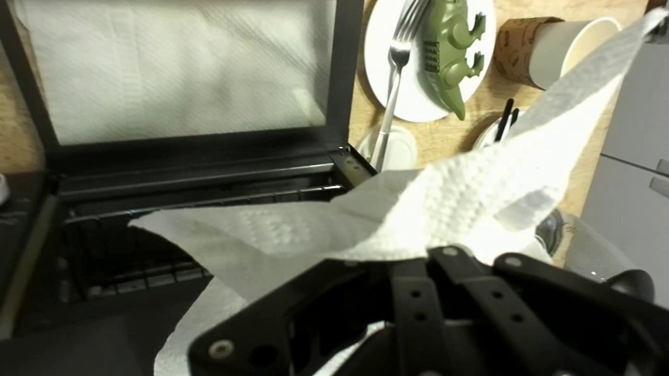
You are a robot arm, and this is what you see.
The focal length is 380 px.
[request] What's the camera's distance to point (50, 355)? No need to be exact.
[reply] Close to 22 centimetres.
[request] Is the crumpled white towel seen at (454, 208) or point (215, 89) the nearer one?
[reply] The crumpled white towel seen at (454, 208) is closer to the camera.
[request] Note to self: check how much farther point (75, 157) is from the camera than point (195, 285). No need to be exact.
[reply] My estimate is 8 centimetres.
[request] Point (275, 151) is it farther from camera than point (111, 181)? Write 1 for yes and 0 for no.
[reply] 1
